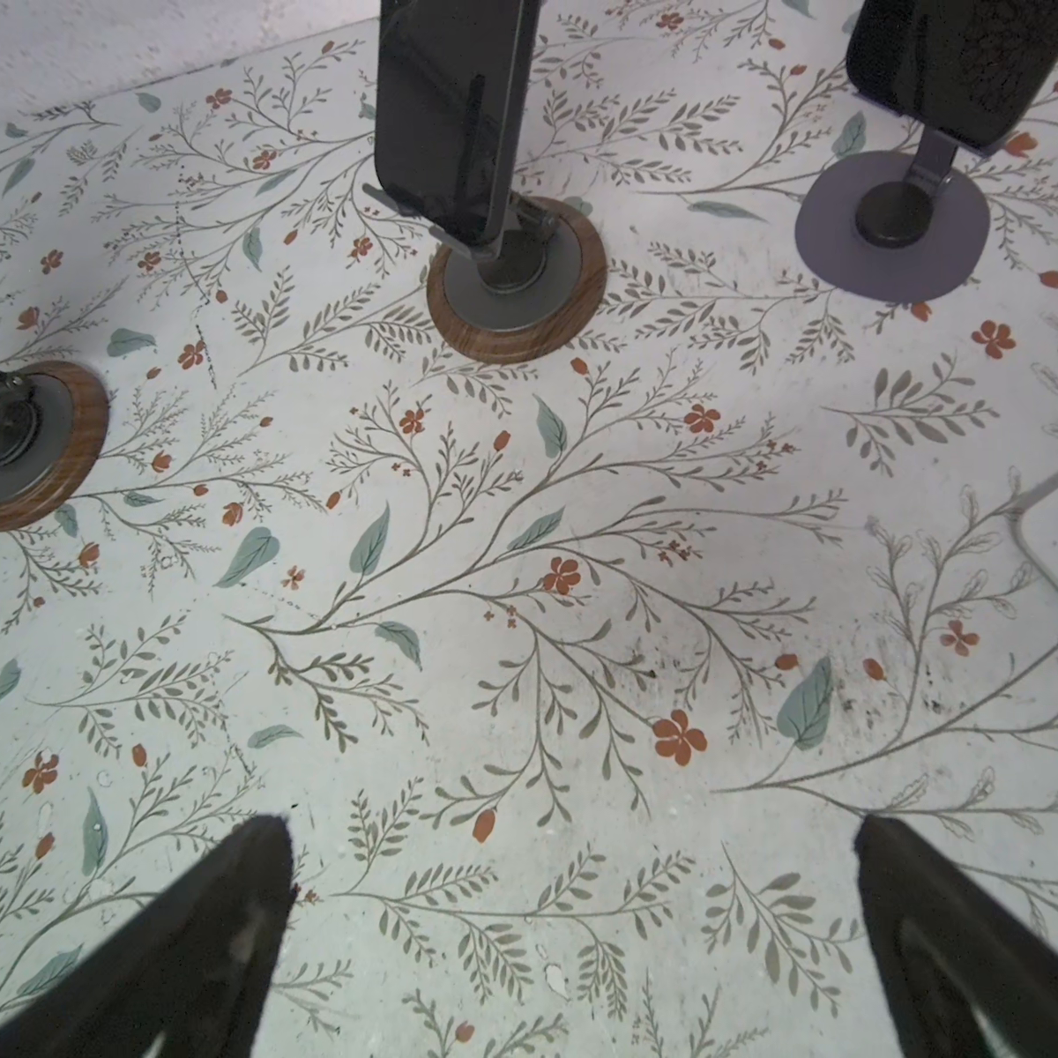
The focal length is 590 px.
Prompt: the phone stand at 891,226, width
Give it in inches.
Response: 3.4 inches.

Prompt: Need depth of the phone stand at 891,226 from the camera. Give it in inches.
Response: 10.7 inches.

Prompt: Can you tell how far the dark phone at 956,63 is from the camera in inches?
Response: 8.3 inches.

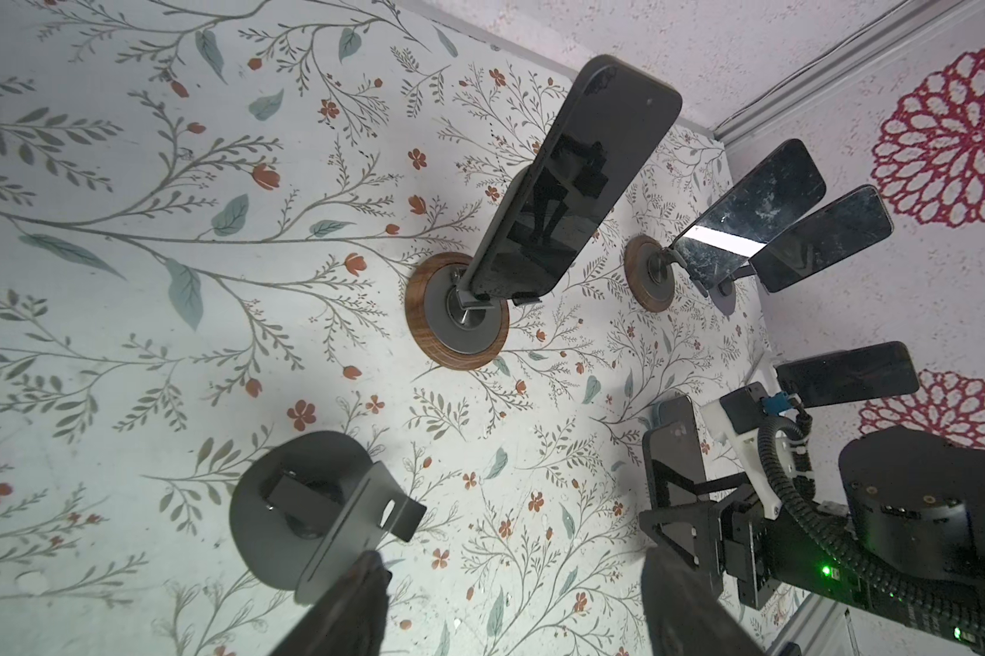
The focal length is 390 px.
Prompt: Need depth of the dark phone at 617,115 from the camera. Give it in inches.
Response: 7.4 inches.

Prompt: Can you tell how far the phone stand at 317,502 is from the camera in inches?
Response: 8.7 inches.

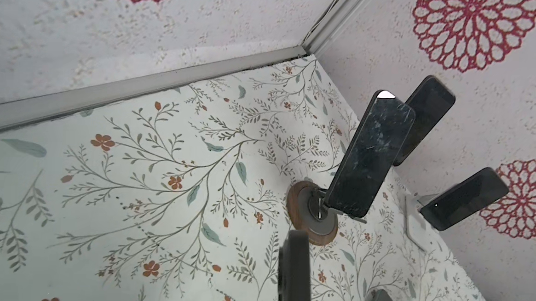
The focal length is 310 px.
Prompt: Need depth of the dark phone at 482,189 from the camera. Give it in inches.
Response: 21.7 inches.

